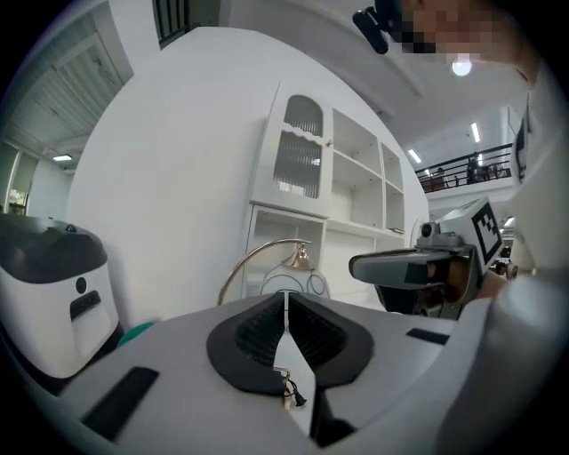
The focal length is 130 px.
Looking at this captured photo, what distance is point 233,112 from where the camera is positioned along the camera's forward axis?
64.1 centimetres

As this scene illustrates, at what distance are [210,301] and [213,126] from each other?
94.0cm

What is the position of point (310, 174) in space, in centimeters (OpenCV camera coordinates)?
(9.5, -20.2, 48.7)

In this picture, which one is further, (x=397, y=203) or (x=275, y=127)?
(x=397, y=203)

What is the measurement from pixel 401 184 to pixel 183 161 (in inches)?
55.03

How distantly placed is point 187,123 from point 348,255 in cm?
131.2

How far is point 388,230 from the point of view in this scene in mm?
676

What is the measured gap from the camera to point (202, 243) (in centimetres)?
56.4

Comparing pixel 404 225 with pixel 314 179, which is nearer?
pixel 314 179

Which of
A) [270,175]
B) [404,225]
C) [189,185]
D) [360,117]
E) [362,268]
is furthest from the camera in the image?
[360,117]

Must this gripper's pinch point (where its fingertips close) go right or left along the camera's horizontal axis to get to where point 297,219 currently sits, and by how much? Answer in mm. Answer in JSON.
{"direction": "right", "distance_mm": 37}

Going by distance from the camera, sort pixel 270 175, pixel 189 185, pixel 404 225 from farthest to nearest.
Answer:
pixel 404 225
pixel 189 185
pixel 270 175

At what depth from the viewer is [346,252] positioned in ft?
2.79

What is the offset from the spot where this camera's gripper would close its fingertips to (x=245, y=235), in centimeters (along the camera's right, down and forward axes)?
(-13.4, -3.0, 30.1)

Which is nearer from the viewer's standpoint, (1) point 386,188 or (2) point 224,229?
(2) point 224,229

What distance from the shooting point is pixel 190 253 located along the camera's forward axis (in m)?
0.54

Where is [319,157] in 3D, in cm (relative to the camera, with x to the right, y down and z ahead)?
(13.8, -28.7, 50.5)

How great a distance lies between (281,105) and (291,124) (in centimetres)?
11.3

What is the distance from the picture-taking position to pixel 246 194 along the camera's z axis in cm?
64.4

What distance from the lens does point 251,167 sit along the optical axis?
66.0 centimetres

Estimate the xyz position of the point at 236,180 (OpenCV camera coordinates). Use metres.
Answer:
(-0.251, -0.235, 0.631)

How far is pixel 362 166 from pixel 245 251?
0.70m

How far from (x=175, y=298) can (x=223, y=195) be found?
1.860ft

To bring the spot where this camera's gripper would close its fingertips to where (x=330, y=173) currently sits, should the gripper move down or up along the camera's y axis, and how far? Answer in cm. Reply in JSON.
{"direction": "up", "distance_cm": 27.5}

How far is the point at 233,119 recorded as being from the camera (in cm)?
63.9

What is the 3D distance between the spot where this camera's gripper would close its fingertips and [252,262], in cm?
57.3

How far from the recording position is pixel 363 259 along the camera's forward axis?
0.12 m
